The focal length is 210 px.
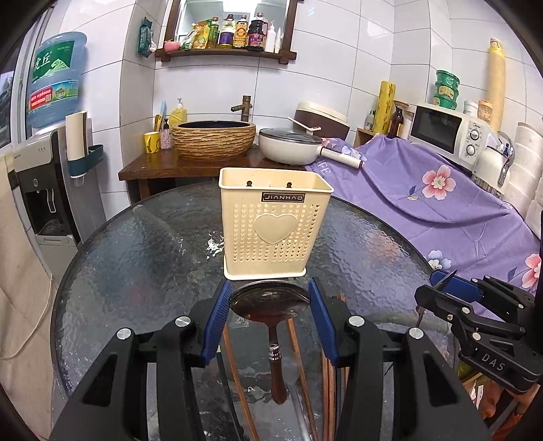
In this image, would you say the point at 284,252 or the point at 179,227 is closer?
the point at 284,252

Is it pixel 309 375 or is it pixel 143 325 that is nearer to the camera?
pixel 309 375

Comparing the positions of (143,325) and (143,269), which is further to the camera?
(143,269)

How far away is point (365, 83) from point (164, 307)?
1.524 m

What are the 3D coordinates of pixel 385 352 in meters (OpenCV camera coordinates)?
(0.043, 0.047, 0.059)

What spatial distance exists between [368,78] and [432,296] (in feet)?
4.801

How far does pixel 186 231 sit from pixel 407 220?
2.483 feet

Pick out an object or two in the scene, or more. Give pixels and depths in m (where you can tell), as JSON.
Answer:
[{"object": "round glass table", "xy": [142, 258]}, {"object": "purple floral cloth", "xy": [424, 204], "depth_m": 0.662}, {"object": "microwave", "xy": [447, 128]}, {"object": "water dispenser", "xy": [43, 176]}, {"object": "white pan", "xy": [288, 142], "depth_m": 0.764}, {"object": "cream perforated utensil holder", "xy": [275, 224], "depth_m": 0.267}]

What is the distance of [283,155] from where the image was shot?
80.6 centimetres

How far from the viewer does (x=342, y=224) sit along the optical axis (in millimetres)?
502

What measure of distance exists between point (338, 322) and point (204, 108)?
4.033 ft

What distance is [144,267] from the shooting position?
1.003 feet

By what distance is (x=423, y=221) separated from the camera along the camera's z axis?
0.638 meters

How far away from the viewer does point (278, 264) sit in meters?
0.316

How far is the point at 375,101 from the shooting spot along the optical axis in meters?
1.102

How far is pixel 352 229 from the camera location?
487mm

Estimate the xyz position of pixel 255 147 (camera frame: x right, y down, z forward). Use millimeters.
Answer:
(-82, -436, 1063)

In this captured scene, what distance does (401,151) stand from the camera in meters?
0.843
